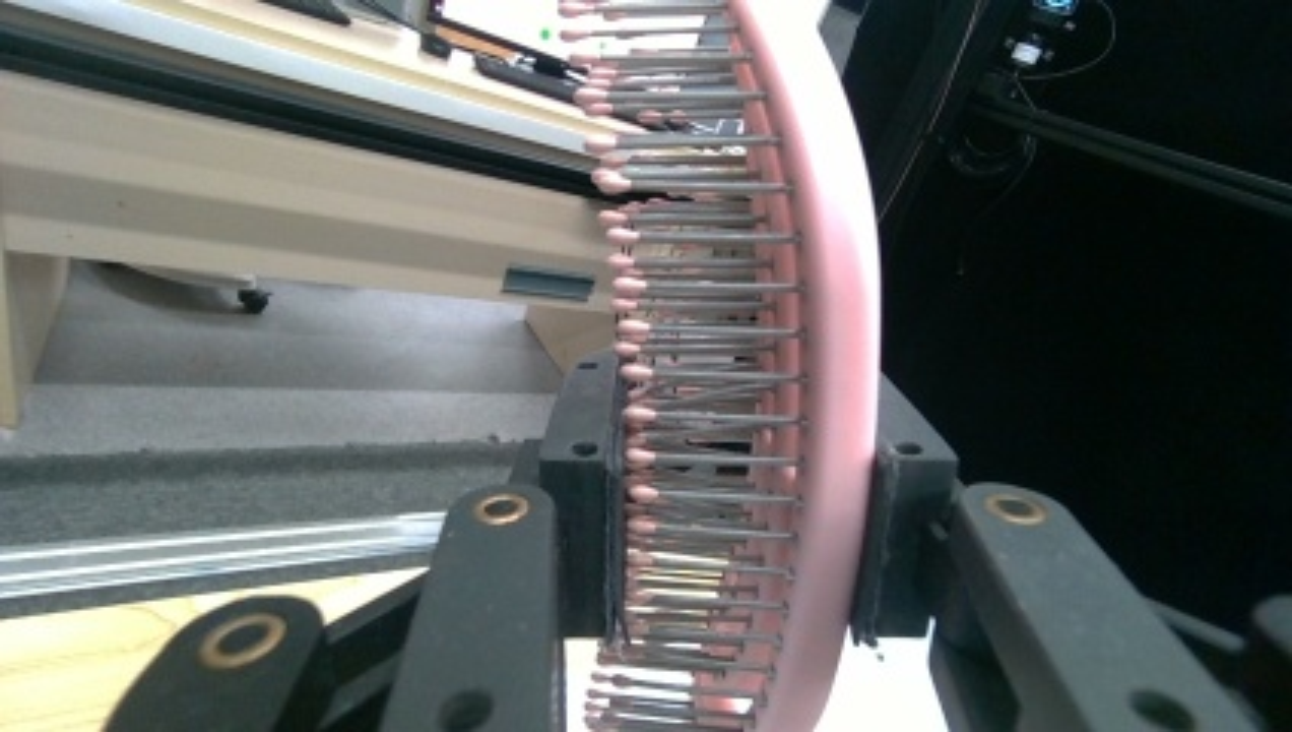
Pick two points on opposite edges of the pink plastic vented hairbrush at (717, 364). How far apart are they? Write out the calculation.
Actual span ≈ 3.6 cm
Endpoints: (621, 368), (877, 359)
Apparent span = √((877 - 621)² + (368 - 359)²) = 256 px
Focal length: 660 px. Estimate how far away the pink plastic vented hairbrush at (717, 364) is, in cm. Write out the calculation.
Depth = focal length × actual span / apparent span = 660 × 3.6 / 256 = 9.3 cm
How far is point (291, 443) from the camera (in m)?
1.311
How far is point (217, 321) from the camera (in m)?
1.560
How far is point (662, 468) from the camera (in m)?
0.096
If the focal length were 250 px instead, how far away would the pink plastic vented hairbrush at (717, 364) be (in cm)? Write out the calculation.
Depth = focal length × actual span / apparent span = 250 × 3.6 / 256 = 3.5 cm
